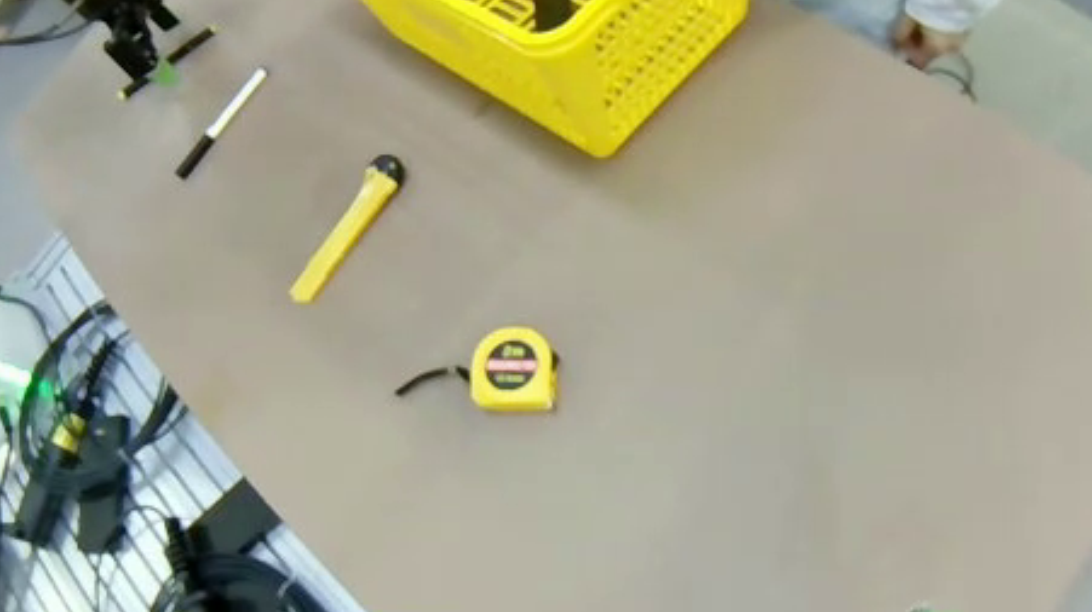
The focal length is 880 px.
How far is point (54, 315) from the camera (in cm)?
91.2
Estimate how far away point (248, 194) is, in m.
0.738
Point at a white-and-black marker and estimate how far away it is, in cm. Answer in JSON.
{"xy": [221, 124], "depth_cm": 76.8}
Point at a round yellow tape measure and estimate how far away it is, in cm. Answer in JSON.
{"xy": [512, 373], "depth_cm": 60.9}
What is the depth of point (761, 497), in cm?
57.5
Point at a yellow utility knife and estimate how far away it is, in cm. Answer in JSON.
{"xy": [381, 180], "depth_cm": 69.6}
